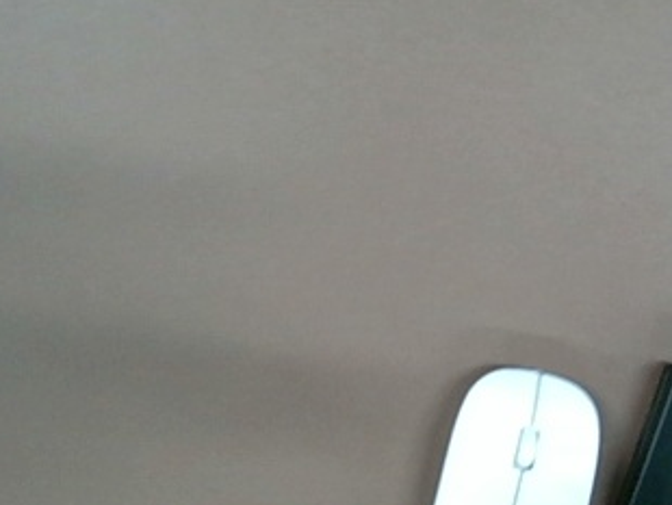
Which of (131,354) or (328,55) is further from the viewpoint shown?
(131,354)

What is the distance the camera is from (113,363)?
0.34m

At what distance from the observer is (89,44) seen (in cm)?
33.1

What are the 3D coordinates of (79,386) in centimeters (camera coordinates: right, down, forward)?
(-9.8, 5.3, 34.6)

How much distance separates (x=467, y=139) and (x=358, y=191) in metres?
0.05

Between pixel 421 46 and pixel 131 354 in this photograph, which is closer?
pixel 421 46

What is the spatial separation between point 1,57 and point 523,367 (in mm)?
228

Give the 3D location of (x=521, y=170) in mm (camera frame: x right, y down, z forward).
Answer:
(71, -31, 314)

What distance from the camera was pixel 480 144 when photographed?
315 millimetres

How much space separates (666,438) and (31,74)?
274mm

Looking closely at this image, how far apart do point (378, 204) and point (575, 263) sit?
79 mm

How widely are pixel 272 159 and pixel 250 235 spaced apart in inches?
1.19

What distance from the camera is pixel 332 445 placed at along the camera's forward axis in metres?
0.34

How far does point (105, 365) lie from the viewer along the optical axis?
34.4cm

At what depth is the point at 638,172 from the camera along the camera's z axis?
308mm

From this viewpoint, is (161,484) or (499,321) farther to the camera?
(161,484)

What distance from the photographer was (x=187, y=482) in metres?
0.34

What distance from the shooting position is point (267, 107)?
0.33 metres

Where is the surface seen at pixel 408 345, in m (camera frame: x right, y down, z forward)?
(0.029, 0.036, 0.327)

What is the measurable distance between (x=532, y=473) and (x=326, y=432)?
8.3cm

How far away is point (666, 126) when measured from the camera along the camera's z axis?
30.5 centimetres
